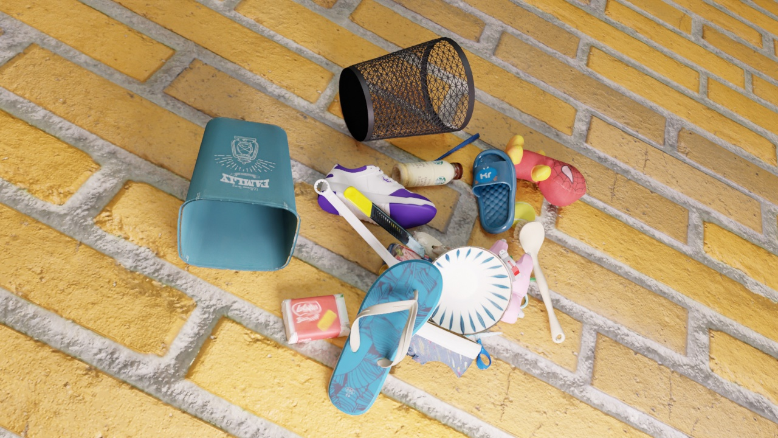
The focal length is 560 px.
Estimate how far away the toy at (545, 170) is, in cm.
133.3
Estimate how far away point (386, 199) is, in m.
1.117
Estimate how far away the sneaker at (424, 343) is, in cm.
102.2
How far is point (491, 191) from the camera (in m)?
1.227
